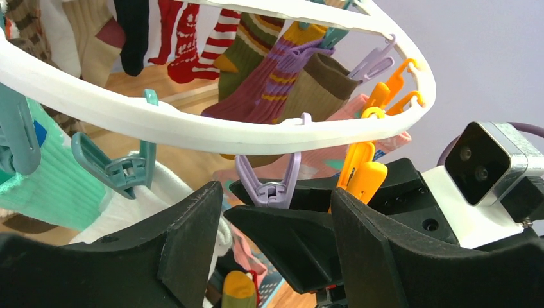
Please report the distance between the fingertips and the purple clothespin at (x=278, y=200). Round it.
2 cm
